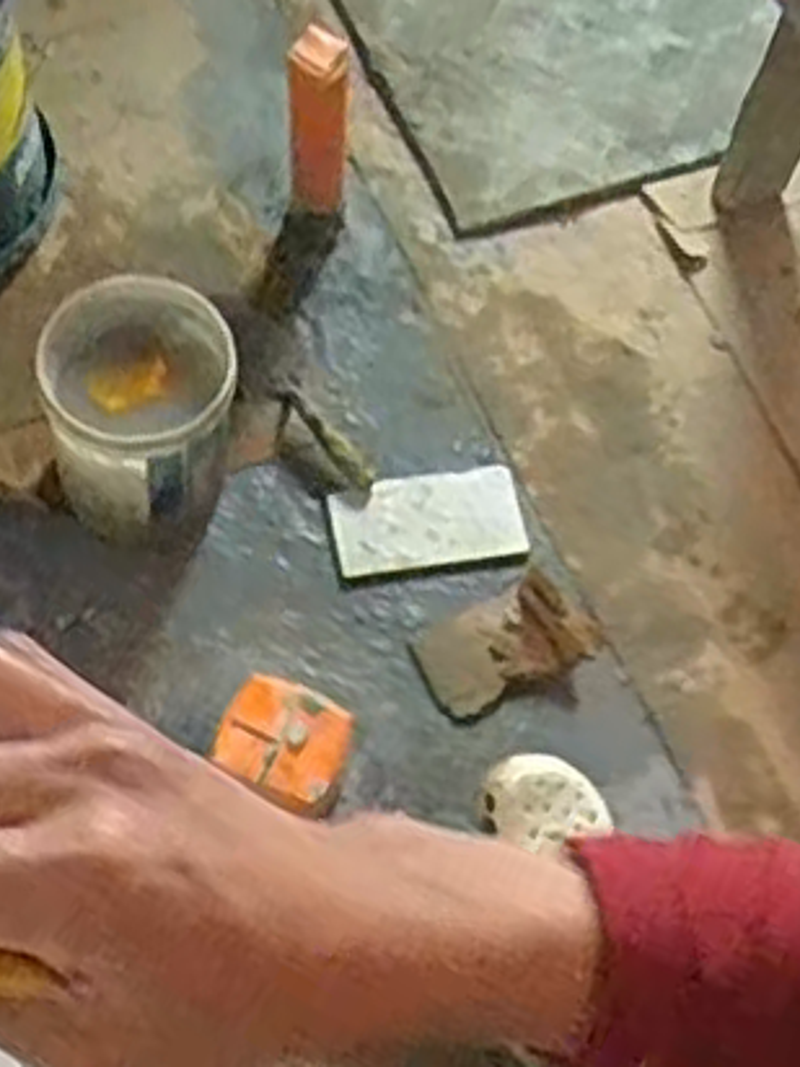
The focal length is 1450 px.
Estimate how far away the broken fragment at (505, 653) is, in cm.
135.6
